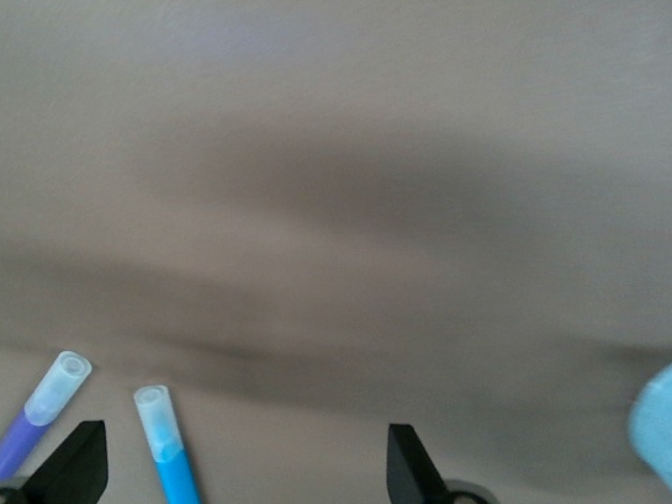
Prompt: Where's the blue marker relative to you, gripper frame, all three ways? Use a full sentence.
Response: Your fingertips get to the blue marker if you move the hand 1.8 inches to the left, 2.0 inches down and 2.6 inches forward.

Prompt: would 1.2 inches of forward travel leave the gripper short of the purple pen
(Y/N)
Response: Y

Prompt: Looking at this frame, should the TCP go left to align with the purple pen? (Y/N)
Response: Y

